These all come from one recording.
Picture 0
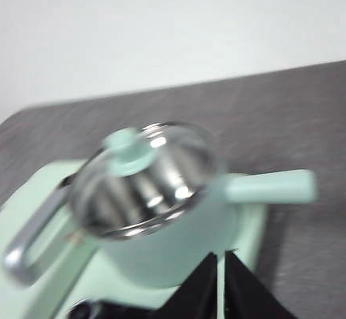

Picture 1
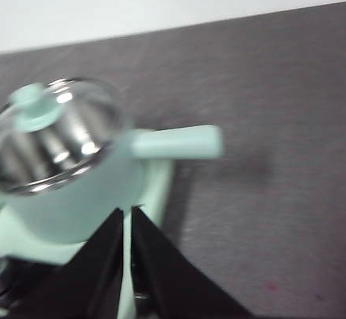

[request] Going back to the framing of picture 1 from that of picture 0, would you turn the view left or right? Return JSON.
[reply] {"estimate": "right"}
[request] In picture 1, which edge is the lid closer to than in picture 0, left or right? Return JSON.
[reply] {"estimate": "left"}
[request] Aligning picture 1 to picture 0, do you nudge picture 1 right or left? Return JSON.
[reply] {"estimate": "right"}
